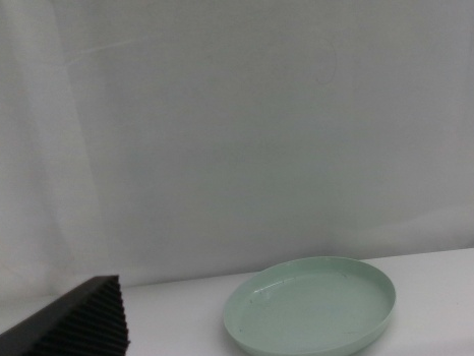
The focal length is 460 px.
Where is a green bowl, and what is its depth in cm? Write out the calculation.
Position in the image: (309, 310)
Opposite edges: (225, 325), (395, 297)
Span in pixels = √((395 − 225)² + (325 − 297)²) = 172 px
Actual span ≈ 18.2 cm
Depth = focal length × actual span ÷ span in pixels = 460 × 18.2 ÷ 172 = 48.7 cm
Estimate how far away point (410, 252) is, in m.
0.644
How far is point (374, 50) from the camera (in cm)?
55.3
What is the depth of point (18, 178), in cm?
58.6
